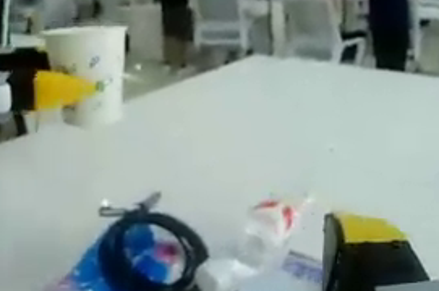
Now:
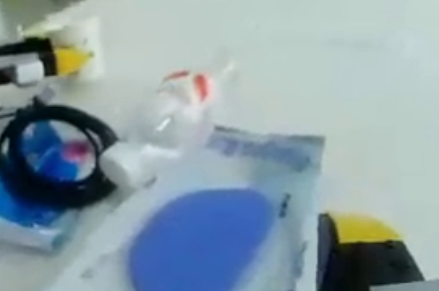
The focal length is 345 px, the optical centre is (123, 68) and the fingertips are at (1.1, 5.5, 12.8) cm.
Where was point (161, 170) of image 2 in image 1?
[243, 284]
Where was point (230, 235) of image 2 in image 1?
out of view
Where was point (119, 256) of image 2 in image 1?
out of view
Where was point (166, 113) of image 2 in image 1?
[251, 234]
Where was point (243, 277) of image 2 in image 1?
out of view
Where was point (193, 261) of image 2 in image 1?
out of view
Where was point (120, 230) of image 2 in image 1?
out of view
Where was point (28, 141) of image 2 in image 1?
[128, 241]
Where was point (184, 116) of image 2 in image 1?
[270, 241]
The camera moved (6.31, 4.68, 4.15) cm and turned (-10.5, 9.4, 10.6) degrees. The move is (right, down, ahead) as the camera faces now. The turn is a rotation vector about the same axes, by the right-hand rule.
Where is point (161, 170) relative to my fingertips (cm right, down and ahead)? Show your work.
In image 1: (243, 284)
Lens distortion: too large to triangulate
Depth by eye ≈ 25.4 cm
Right of the camera ≈ 2.9 cm
Down from the camera ≈ 7.8 cm
From the fingertips = (right, down, depth) − fingertips = (2.9, 7.8, 25.4) − (1.1, 5.5, 12.8) = (1.8, 2.3, 12.6) cm
Is that point where the fingertips would close? no
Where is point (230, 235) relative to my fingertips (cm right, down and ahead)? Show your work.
In image 1: out of view, so can't triangulate
Depth by eye ≈ 18.9 cm
Right of the camera ≈ 6.7 cm
Down from the camera ≈ 10.4 cm
From the fingertips = (right, down, depth) − fingertips = (6.7, 10.4, 18.9) − (1.1, 5.5, 12.8) = (5.6, 4.9, 6.1) cm
Is that point where the fingertips would close? no
